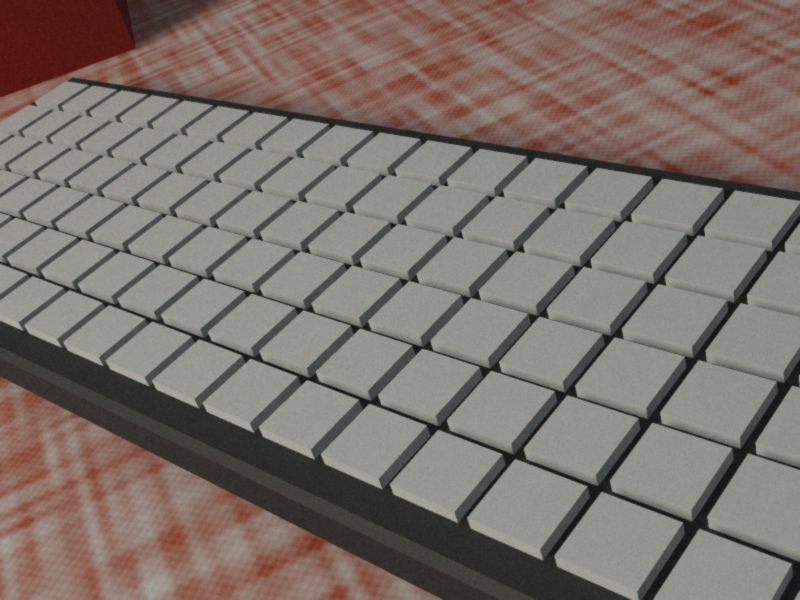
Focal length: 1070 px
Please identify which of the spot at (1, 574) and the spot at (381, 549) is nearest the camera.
the spot at (381, 549)
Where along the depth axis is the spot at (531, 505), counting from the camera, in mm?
195 mm
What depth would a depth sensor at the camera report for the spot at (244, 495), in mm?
235 mm
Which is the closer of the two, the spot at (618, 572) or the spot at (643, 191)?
the spot at (618, 572)
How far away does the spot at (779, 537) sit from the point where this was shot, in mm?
176 mm
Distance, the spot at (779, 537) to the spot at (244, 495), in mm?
113 mm
